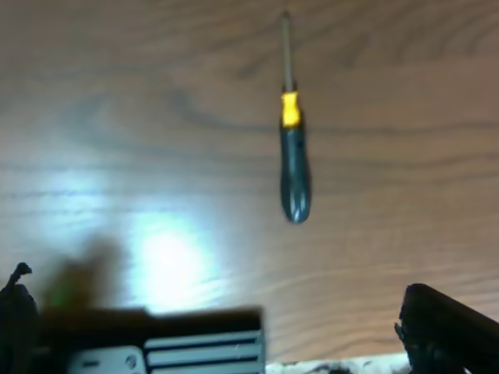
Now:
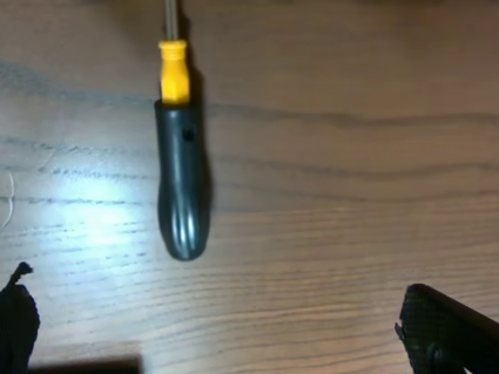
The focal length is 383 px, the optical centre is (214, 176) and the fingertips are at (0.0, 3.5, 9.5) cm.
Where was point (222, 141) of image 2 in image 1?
[317, 149]
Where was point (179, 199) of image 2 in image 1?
[295, 183]
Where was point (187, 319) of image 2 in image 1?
[297, 274]
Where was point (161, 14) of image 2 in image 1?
[282, 79]
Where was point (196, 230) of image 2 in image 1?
[306, 201]
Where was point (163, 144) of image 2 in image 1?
[284, 151]
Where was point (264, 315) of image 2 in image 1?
[347, 272]
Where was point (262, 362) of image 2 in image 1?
[346, 311]
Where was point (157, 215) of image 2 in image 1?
[281, 195]
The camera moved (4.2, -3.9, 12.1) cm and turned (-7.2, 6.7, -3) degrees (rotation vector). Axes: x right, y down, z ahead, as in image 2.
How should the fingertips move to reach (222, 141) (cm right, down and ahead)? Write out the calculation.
Same point in image 1: (317, 149)
Lens distortion: small
With the camera's turn undone = (317, 149) rotated by (7.2, -6.7, 3) degrees = (274, 105)
Parallax in x = 274 - 222 = 52 px
Pixels from centre = 274 - 214 = 60 px
Depth = (focal length · move right - pixels from centre · move ahead) / parallax = (383 · 4.2 - 60 · 12.1) / 52 = (1608.6 - 726) / 52 = 882.6 / 52 = 17.0 cm
Right of the camera = (x - centre x) · depth / focal length = (222 - 214) · 17.0 / 383 = 0.4 cm
Down from the camera = (y - centre y) · depth / focal length = (141 - 176) · 17.0 / 383 = -1.6 cm
From the fingertips = (right, down, depth) - fingertips = (0.4, -1.6, 17.0) - (0.0, 3.5, 9.5) = (0.4, -5.1, 7.5) cm
Would the fingertips close on that exact spot? no
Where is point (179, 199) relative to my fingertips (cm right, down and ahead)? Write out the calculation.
Same point in image 1: (295, 183)
Lens distortion: small
With the camera's turn undone = (295, 183) rotated by (7.2, -6.7, 3) degrees = (250, 138)
Parallax in x = 250 - 179 = 71 px
Pixels from centre = 250 - 214 = 36 px
Depth = (focal length · move right - pixels from centre · move ahead) / parallax = (383 · 4.2 - 36 · 12.1) / 71 = (1608.6 - 435.6) / 71 = 1173 / 71 = 16.5 cm
Right of the camera = (x - centre x) · depth / focal length = (179 - 214) · 16.5 / 383 = -1.5 cm
Down from the camera = (y - centre y) · depth / focal length = (199 - 176) · 16.5 / 383 = 1.0 cm
From the fingertips = (right, down, depth) - fingertips = (-1.5, 1.0, 16.5) - (0.0, 3.5, 9.5) = (-1.5, -2.5, 7.0) cm
Would the fingertips close on that exact spot? no
